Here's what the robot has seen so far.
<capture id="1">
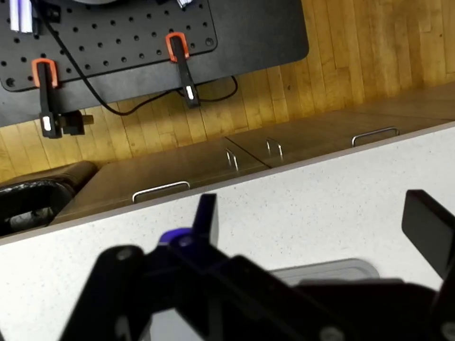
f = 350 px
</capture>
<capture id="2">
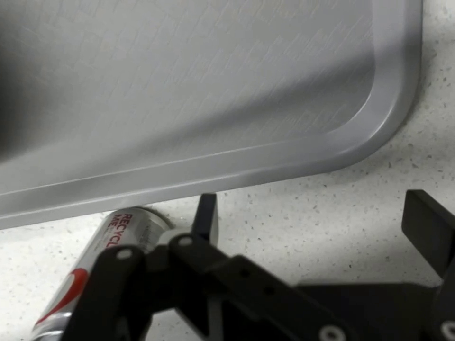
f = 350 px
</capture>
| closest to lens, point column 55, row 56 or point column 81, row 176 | point column 55, row 56 |
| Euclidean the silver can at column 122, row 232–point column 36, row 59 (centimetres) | 12 |
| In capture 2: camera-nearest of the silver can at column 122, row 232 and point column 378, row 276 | silver can at column 122, row 232 |
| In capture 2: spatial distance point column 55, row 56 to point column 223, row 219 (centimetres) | 15 |
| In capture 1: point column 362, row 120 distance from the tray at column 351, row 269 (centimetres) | 49 |
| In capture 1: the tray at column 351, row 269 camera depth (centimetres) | 59 |
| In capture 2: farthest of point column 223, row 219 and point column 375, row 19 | point column 223, row 219 |
